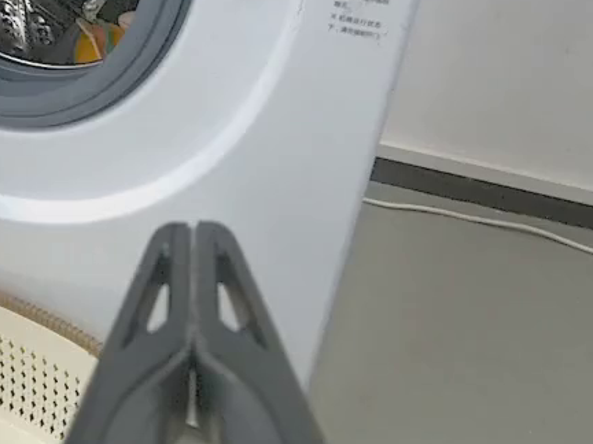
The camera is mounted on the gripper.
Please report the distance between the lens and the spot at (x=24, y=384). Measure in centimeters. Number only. 62
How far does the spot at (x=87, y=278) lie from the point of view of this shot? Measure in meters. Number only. 0.56
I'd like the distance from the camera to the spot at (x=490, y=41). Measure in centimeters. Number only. 93
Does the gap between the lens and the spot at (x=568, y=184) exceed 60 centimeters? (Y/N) Y.
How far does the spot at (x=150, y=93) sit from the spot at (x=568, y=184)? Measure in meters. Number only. 0.73
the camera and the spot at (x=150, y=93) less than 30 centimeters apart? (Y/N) N.
